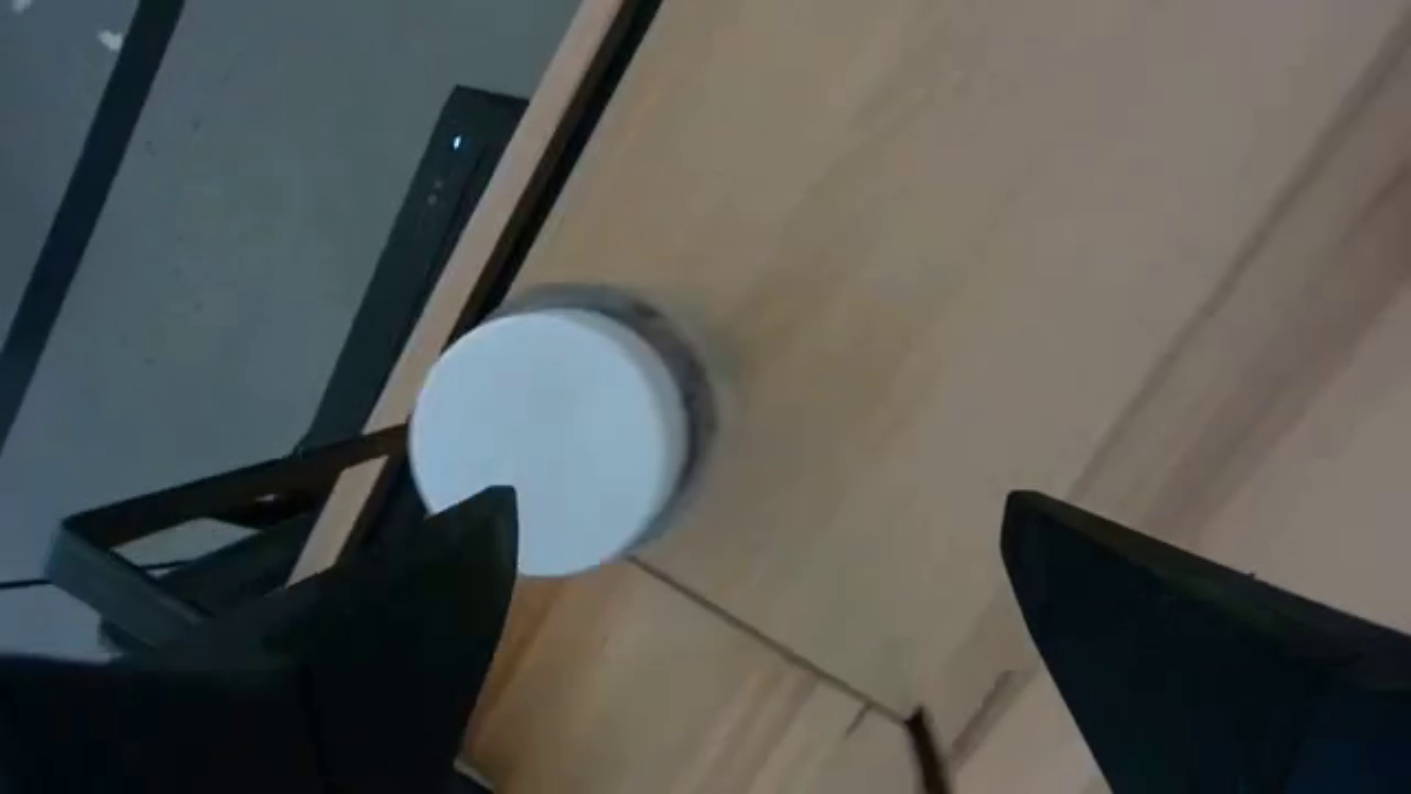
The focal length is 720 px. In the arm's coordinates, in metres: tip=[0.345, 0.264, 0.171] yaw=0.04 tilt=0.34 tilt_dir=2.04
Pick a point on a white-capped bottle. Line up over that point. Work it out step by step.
White-capped bottle: at (552, 437)
Going straight down, the gripper lands at: (800, 443)
Gap right in the image ≈ -0.040 m
Gap up in the image ≈ 0.013 m
Image right, in the arm's axes = (cos(yaw), sin(yaw)) = (cos(0.04), sin(0.04)) = (0.999, 0.040)
Image up, in the arm's axes = (-sin(yaw), cos(yaw)) = (-0.040, 0.999)
Move = gap right × image right + gap up × image up = -0.040 × (0.999, 0.040) + 0.013 × (-0.040, 0.999) = (-0.040, 0.011) m
New position = tip + move = (0.345, 0.264) + (-0.040, 0.011) = (0.305, 0.275) m
Length of the move = √((-0.040)² + 0.011²) = 0.041 m
Lined up already (within 0.02 m)? 0.041 ≥ 0.02, so no
